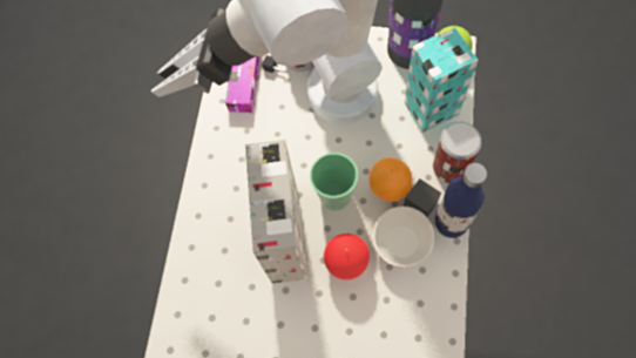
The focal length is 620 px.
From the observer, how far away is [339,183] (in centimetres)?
109.9

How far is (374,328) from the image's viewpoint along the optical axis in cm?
101.2

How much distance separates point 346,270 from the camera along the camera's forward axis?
3.242 ft

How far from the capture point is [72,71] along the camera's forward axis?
220.9 centimetres

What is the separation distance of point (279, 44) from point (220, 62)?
117mm

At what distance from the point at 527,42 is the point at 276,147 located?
5.112ft

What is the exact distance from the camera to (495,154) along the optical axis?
201.8 centimetres

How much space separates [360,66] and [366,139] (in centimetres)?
18.0

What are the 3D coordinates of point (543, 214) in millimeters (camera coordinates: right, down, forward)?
(718, 113, 1937)

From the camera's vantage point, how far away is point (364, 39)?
956mm

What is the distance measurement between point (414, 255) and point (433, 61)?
32.3cm

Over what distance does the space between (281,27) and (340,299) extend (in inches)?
20.21

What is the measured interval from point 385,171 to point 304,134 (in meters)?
0.187

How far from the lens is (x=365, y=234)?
1068 millimetres

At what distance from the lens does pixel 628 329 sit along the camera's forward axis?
70.80 inches

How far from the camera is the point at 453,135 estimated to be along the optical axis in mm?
992

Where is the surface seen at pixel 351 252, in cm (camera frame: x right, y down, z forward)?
(5.3, 11.6, 98.7)

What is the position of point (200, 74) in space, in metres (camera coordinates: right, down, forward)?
(-0.145, -0.130, 0.789)
